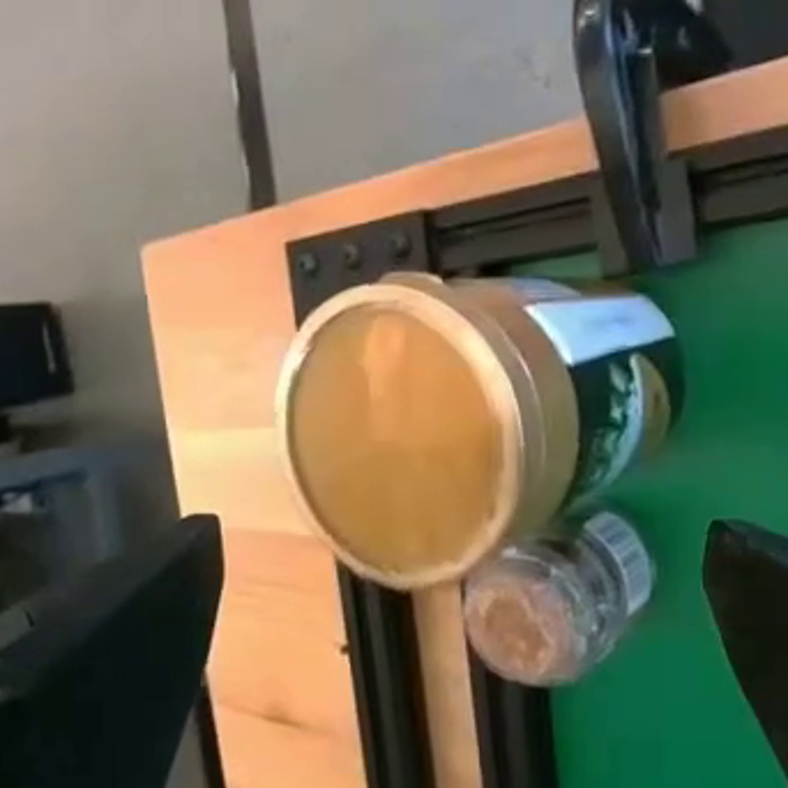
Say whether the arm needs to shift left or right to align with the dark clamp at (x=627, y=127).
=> right
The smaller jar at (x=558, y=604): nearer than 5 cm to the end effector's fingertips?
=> No.
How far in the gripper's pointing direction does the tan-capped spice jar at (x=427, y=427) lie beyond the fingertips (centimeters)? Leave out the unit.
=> 2.7
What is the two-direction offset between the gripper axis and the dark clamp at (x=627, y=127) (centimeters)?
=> 5.0 right and 6.1 up
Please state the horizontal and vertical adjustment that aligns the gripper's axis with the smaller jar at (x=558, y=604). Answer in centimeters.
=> 3.6 right and 5.2 down
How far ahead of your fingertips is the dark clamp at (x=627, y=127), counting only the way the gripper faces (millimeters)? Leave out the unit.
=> 96
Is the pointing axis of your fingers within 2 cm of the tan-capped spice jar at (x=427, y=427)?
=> Yes.
